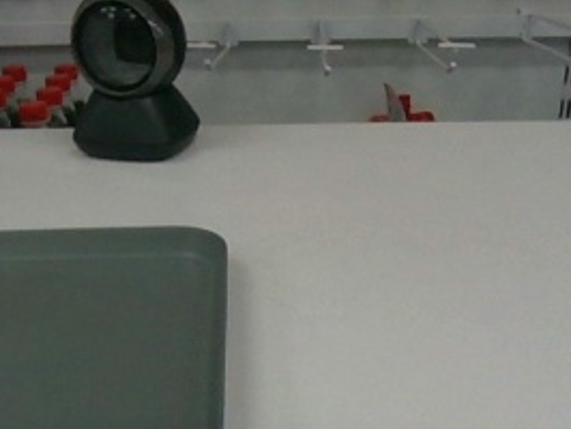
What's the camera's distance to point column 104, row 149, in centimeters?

74.9 centimeters from the camera.

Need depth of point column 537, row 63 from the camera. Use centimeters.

I'd say 131.0 centimeters.

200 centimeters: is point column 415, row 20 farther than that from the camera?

No

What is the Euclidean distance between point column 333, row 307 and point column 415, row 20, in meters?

approx 0.851 meters

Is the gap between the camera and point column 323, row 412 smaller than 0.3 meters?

No

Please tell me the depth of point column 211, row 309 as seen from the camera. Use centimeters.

Looks like 48.4 centimeters.

